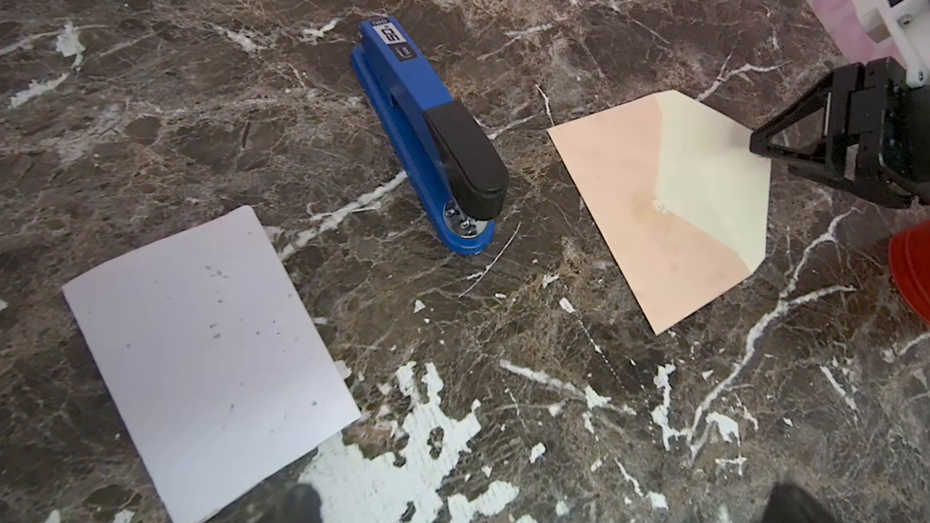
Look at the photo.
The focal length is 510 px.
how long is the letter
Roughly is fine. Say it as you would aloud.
twelve centimetres

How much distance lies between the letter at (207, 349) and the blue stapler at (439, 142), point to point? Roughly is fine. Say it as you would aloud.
fifteen centimetres

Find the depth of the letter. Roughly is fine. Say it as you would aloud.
twenty-five centimetres

